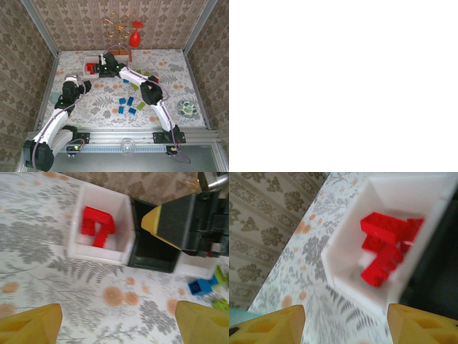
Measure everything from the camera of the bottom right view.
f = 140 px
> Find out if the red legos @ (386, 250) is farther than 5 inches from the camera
Yes.
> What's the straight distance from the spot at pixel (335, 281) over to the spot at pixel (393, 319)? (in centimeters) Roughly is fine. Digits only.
14
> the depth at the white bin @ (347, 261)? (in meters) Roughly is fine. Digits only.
0.23
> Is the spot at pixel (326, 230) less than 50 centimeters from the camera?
Yes.
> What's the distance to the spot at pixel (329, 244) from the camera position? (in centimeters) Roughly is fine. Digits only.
20
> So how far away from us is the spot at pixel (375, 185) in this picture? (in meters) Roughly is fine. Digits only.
0.20
